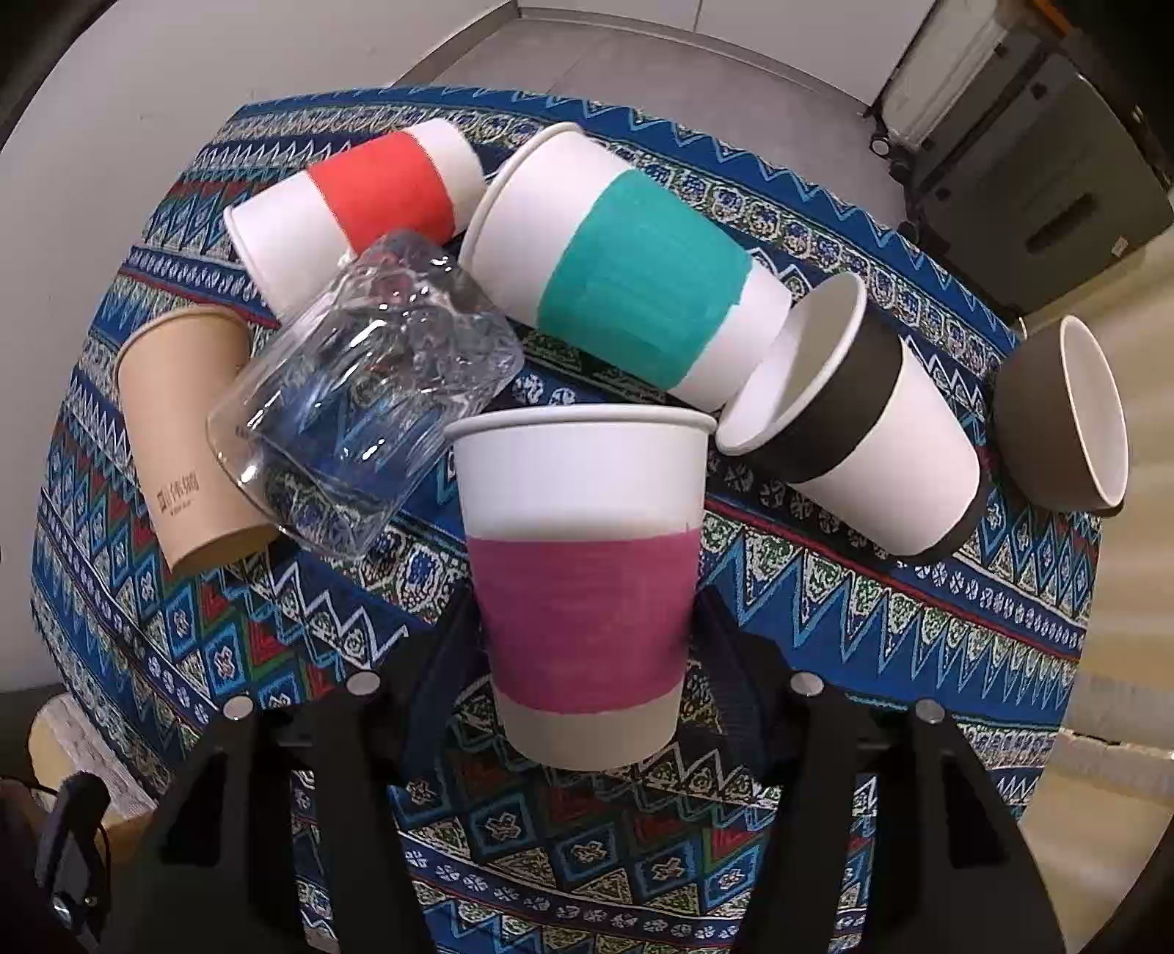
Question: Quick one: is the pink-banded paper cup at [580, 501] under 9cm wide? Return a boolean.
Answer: True

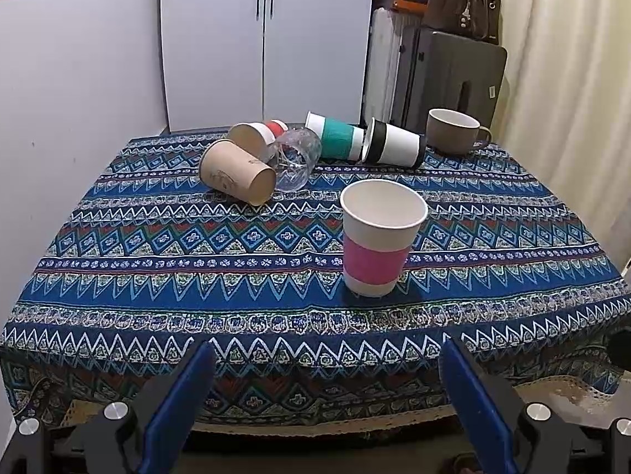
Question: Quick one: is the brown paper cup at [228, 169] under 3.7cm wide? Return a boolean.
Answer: False

